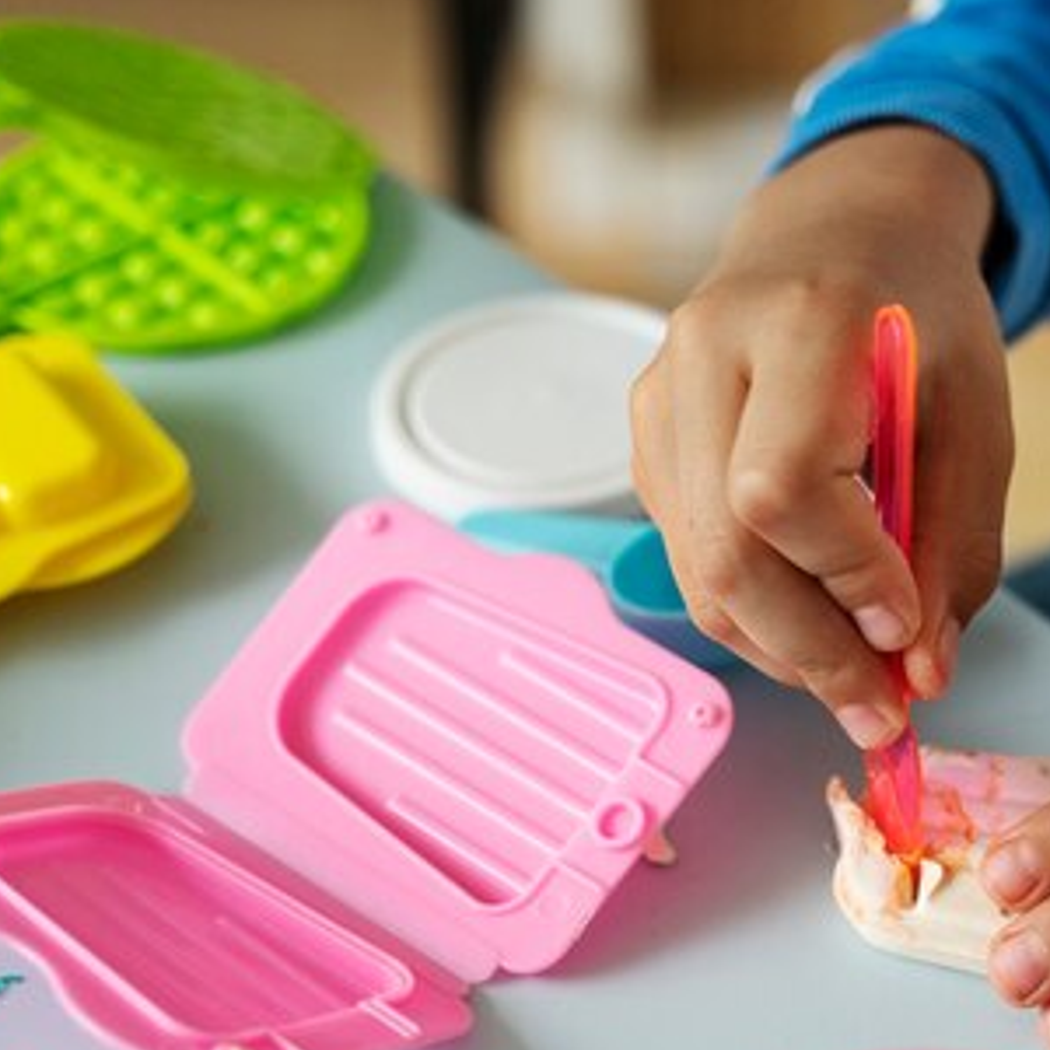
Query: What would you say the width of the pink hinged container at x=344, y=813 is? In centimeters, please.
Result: Around 7.3 cm
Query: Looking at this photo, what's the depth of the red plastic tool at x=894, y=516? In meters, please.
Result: Around 0.568 m
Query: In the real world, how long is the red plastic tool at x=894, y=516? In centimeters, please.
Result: Around 8.8 cm
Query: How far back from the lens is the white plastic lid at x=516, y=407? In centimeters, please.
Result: Around 65.7 cm
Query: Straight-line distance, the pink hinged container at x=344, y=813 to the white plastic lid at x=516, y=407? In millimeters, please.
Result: Around 116 mm
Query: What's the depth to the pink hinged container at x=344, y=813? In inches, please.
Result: Around 22.4 in
